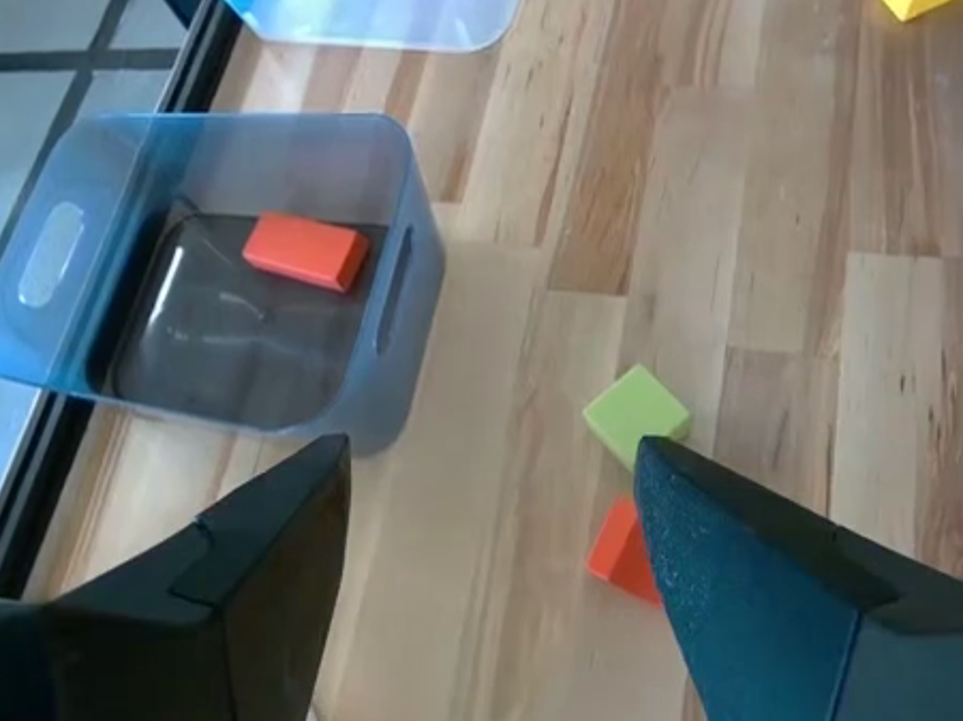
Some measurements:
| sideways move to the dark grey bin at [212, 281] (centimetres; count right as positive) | -14.0 |
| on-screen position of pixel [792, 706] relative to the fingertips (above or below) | below |
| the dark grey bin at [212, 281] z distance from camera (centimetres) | 39.0 |
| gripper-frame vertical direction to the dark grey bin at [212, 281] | down |
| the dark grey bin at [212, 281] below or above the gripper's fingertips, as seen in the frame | above |
